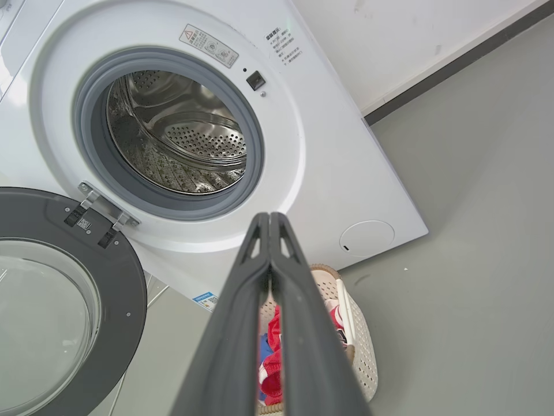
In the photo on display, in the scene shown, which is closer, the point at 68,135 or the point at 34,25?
the point at 34,25

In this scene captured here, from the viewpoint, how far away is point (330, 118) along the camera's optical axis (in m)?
0.450

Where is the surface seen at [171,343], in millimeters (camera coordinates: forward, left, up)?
(988, 374, -477)

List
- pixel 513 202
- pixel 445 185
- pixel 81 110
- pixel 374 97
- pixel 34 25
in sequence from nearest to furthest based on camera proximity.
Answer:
pixel 34 25 < pixel 81 110 < pixel 513 202 < pixel 445 185 < pixel 374 97

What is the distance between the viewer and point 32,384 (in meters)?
0.476

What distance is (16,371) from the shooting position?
0.461 metres

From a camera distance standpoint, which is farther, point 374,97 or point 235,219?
point 374,97

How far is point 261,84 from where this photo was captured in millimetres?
436

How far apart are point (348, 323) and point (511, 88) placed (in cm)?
79.2

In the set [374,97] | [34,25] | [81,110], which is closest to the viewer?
[34,25]

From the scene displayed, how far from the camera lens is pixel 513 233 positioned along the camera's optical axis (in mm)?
534

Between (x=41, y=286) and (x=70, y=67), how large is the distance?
0.375m

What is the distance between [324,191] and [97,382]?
1.938ft

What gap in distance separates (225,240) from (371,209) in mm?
325

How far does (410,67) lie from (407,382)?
926 mm

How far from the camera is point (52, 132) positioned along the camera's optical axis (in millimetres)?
497

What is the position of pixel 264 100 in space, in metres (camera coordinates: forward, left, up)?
(0.454, 0.020, 0.173)

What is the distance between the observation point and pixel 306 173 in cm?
51.5

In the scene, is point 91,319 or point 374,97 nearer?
point 91,319

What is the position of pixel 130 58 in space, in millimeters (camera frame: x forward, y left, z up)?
(415, 223, 227)

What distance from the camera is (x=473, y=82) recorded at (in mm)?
873

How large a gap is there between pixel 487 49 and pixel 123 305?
1.274 m

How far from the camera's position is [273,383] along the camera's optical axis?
1.621 feet
